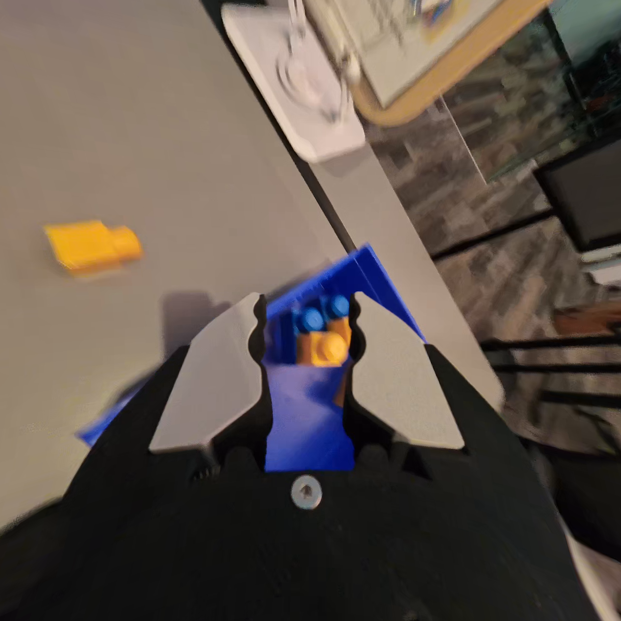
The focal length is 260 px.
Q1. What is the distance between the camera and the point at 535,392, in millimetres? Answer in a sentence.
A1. From the viewpoint of this photo, the point at 535,392 is 1940 mm away.

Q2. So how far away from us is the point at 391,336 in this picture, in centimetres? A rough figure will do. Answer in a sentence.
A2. From the viewpoint of this photo, the point at 391,336 is 10 cm away.

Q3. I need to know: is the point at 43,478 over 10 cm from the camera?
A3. yep

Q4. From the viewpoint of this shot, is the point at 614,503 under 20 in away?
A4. nope

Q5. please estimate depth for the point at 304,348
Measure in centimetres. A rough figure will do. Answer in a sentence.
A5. In this image, the depth of the point at 304,348 is roughly 27 cm.

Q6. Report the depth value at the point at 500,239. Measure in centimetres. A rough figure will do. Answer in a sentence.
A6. The z-distance from the camera to the point at 500,239 is 218 cm.

